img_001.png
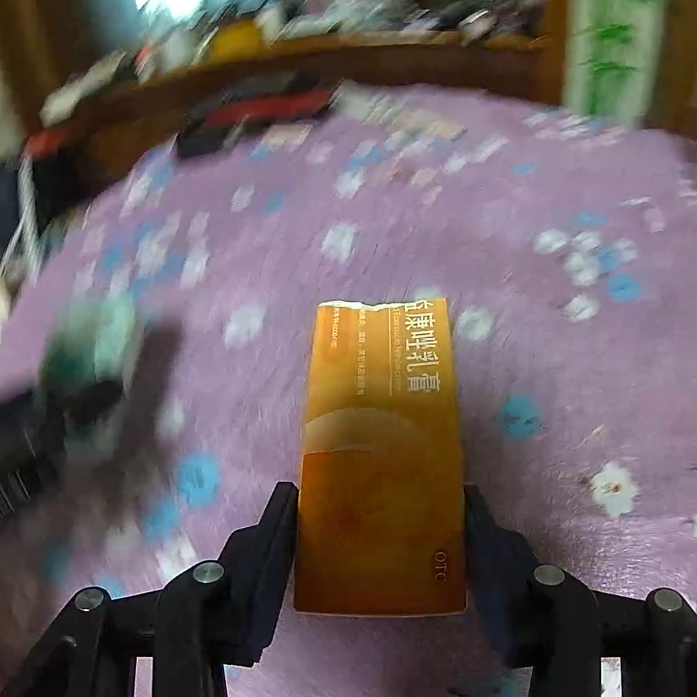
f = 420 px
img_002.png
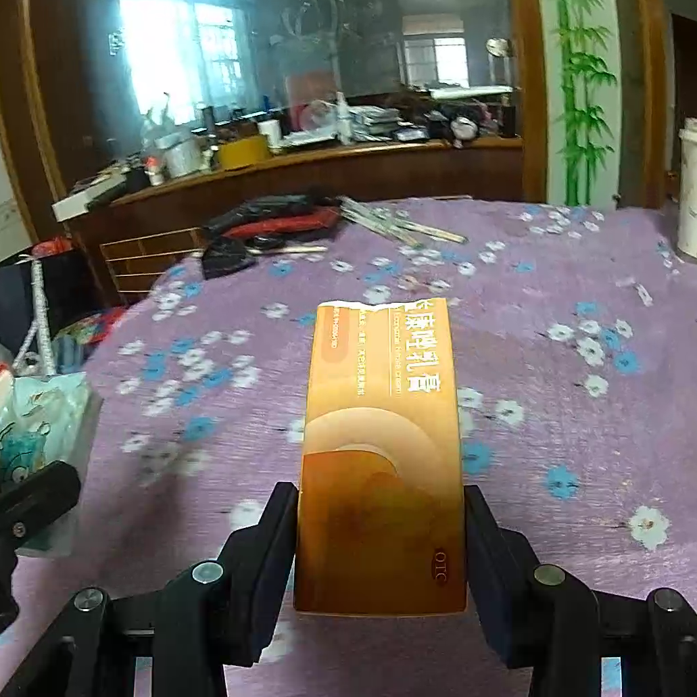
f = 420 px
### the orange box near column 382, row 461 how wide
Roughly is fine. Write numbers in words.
Four centimetres.

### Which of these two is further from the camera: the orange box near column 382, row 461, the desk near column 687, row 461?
The desk.

